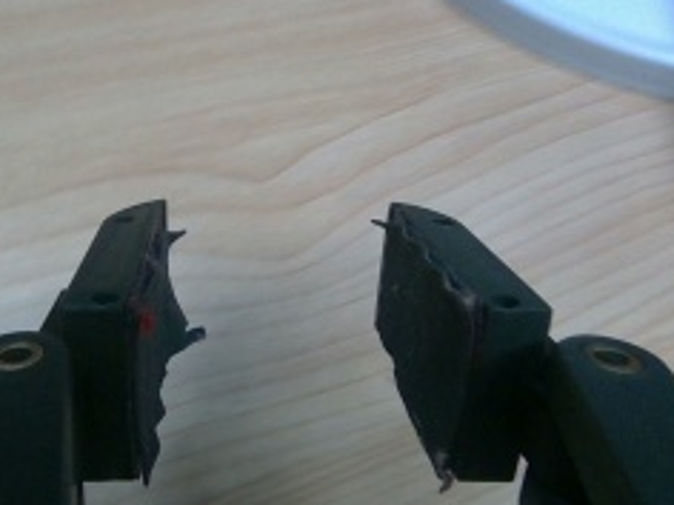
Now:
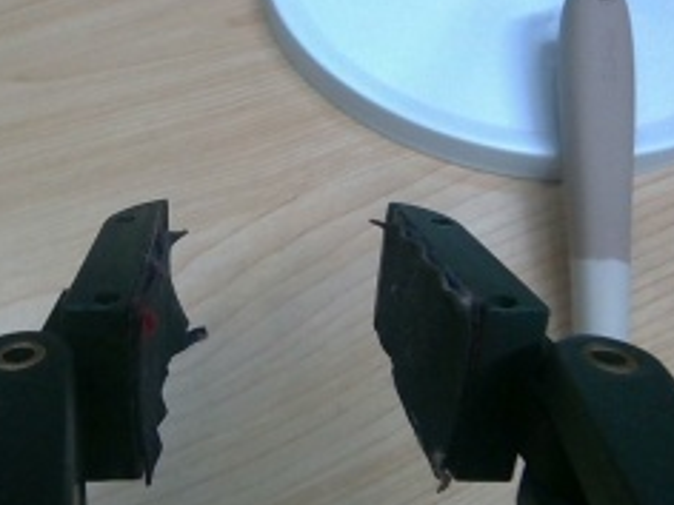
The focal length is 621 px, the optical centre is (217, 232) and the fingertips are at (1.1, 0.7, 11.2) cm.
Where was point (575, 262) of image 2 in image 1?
out of view
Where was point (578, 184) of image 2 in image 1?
out of view
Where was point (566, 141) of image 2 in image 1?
out of view
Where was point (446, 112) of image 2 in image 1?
[597, 22]
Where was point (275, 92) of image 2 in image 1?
out of view
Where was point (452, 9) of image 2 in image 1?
out of view
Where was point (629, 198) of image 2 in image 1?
out of view
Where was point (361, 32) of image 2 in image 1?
out of view
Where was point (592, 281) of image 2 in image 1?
out of view
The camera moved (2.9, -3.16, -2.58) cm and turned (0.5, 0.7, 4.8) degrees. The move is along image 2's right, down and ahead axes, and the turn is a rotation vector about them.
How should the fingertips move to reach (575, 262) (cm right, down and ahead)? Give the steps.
Same point in image 1: out of view, so can't triangulate
Estimated depth ~ 18.3 cm
Right of the camera ~ 10.7 cm
Down from the camera ~ 0.9 cm
From the fingertips = (right, down, depth) - fingertips = (10.7, 0.9, 18.3) - (1.1, 0.7, 11.2) = (9.6, 0.2, 7.1) cm
Between the fingers? no
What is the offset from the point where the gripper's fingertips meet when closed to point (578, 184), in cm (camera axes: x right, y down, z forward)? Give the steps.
Same point in image 1: out of view, so can't triangulate
Estimated depth ~ 19.2 cm
Right of the camera = (x - centre x) * depth / focal length = (578 - 217) * 19.2 / 621 = 11.2 cm
Down from the camera = (y - centre y) * depth / focal length = (184 - 232) * 19.2 / 621 = -1.5 cm
From the fingertips = (right, down, depth) - fingertips = (11.2, -1.5, 19.2) - (1.1, 0.7, 11.2) = (10.1, -2.2, 8.0) cm
Between the fingers? no
